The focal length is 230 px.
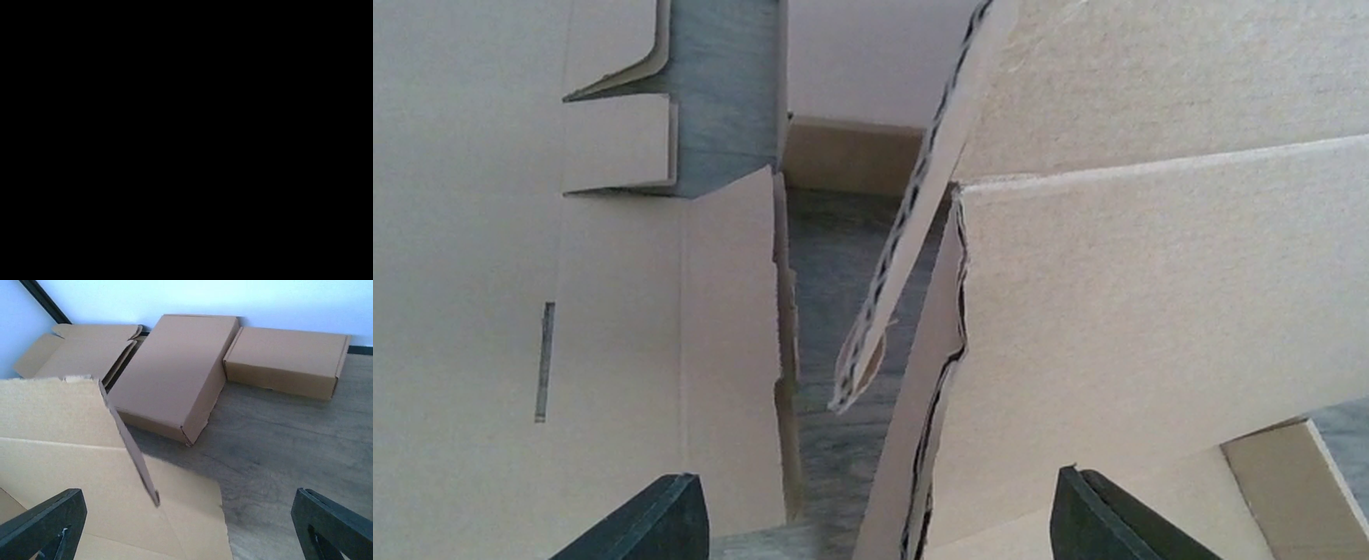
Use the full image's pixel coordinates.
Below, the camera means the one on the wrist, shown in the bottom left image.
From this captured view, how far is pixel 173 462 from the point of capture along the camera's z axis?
396 mm

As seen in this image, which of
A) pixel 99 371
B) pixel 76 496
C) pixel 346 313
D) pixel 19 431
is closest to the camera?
pixel 76 496

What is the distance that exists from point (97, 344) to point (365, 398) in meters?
0.632

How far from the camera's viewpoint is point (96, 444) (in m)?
0.159

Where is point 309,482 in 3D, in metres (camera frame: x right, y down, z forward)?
(0.173, 0.088, 0.316)

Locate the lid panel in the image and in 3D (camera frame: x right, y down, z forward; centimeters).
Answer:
[75, 455], at (-8.8, 2.8, 18.1)

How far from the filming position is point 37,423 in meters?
0.165

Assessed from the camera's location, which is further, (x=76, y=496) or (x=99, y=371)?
(x=99, y=371)

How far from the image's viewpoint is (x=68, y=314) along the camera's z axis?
2.446ft

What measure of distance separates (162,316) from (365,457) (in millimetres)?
469

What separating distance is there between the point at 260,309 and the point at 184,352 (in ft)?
0.559

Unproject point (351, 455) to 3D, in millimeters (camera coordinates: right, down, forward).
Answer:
(234, 50, 317)

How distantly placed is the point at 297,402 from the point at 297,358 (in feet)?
0.236

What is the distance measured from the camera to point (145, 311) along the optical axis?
0.584 metres

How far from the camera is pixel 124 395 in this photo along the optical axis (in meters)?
0.427

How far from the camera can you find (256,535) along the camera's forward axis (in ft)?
0.994

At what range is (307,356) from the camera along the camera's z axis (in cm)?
36.2

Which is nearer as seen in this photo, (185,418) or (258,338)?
(185,418)
